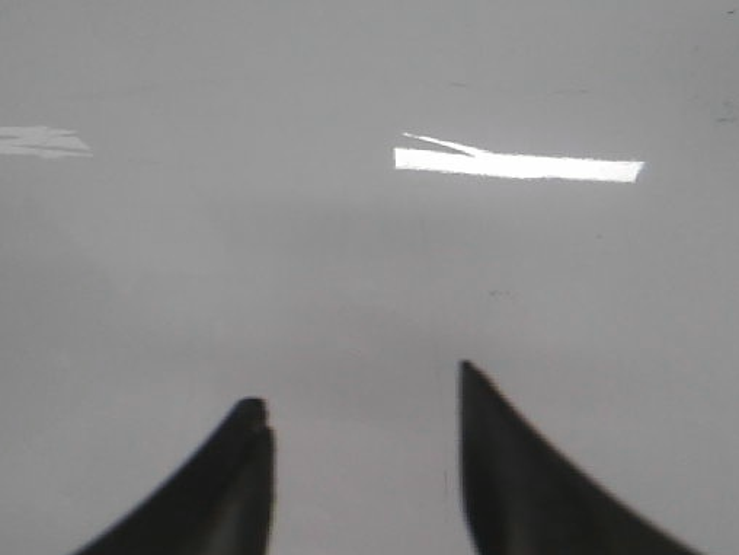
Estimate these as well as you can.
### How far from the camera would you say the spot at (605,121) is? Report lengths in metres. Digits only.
0.330

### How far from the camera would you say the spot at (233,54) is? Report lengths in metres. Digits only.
0.348

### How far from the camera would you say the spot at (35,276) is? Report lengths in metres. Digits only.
0.375

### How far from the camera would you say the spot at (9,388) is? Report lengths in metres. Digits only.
0.384

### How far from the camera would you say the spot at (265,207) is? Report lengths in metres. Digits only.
0.355

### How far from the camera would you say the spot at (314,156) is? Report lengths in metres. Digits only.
0.349

